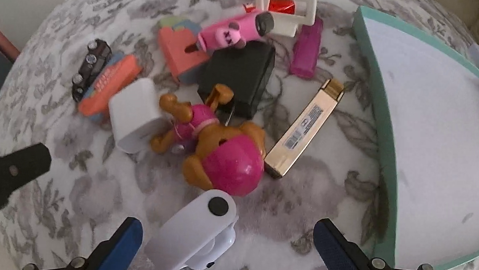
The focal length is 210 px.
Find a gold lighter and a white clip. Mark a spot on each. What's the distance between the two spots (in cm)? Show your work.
Gold lighter: pixel (303, 133), depth ≈ 11.6 cm
White clip: pixel (196, 234), depth ≈ 8.6 cm
Gap in the image plane ≈ 7.6 cm
Depth gap = 11.6 - 8.6 = 3.0 cm
Distance = sqrt(gap in the image plane^2 + depth gap^2) = sqrt(7.6^2 + 3.0^2) = 8.2 cm
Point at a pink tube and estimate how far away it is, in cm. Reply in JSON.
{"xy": [239, 31], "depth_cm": 11.5}
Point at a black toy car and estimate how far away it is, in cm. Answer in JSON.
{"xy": [91, 68], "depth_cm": 15.9}
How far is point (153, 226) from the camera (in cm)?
13.4
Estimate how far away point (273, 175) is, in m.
0.127
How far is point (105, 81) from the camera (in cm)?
15.3
